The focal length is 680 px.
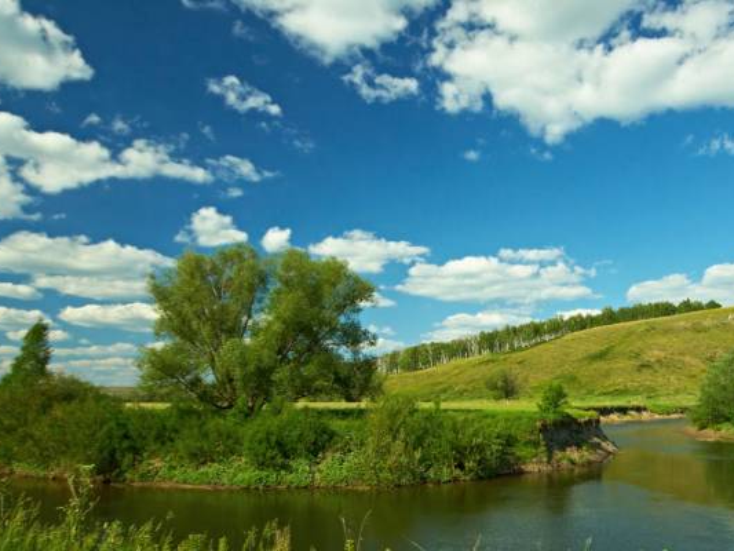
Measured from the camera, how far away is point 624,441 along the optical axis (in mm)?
56458

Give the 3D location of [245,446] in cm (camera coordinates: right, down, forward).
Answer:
(-613, 893, 3658)

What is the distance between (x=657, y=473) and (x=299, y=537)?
2322 cm

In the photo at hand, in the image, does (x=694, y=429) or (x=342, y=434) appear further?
(x=694, y=429)

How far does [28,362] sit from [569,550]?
57651 mm

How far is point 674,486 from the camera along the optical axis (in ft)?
106

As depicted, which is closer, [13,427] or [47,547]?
[47,547]

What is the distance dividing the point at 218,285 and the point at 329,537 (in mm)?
24378

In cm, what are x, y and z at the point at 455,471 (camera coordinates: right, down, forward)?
(478, 1052, 3597)

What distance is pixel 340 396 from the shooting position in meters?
43.5

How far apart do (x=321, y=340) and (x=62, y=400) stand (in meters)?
16.8

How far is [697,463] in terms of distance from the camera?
4100 centimetres

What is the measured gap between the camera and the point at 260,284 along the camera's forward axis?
4552 cm

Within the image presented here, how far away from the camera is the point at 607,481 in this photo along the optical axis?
34.8 meters

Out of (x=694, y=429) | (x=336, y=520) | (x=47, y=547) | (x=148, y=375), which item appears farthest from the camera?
(x=694, y=429)

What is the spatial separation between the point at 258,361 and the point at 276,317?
3.03 metres

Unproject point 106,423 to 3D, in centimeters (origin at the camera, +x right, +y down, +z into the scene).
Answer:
(-1407, 817, 3987)

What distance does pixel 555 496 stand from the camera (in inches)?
1199

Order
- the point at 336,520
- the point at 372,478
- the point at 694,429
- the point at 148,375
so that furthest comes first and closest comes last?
the point at 694,429 → the point at 148,375 → the point at 372,478 → the point at 336,520

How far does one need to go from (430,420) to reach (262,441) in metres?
8.82

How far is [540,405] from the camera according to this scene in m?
43.6

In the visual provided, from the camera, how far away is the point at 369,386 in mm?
44171

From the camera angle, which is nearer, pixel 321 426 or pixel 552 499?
pixel 552 499
